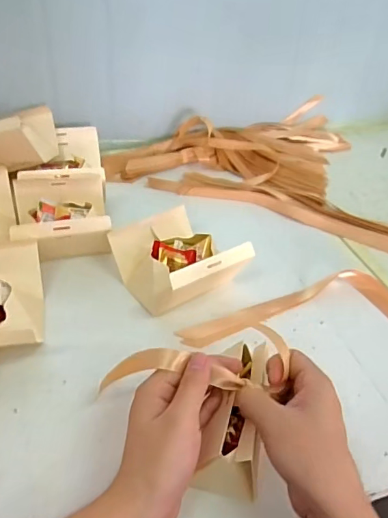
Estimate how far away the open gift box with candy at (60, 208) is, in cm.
65.0
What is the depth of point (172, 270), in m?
0.562
